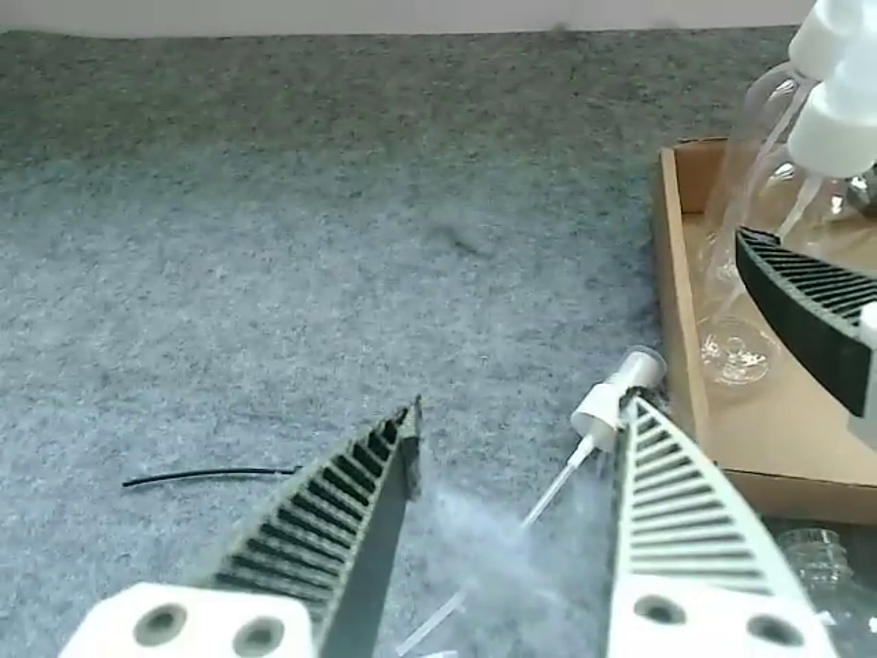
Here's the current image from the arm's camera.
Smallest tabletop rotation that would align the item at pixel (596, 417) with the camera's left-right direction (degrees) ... 51
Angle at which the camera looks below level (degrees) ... 56
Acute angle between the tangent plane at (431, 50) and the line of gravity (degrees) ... 90
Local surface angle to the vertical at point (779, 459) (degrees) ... 89
